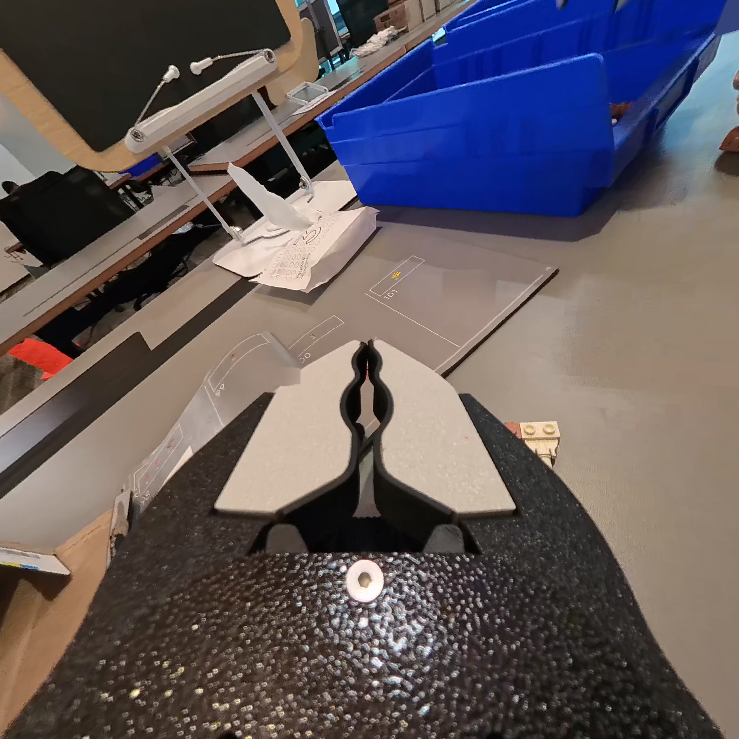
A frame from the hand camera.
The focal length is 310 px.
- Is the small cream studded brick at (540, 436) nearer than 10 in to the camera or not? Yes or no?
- Yes.
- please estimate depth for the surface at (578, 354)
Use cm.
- Somewhere near 17.8 cm.
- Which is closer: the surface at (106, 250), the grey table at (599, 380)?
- That's the grey table at (599, 380).
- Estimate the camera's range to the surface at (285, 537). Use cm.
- I'd say 5.8 cm.
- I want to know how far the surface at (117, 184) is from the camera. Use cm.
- That's 288.2 cm.
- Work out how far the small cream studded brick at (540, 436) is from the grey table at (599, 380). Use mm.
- Around 55 mm, point to point.
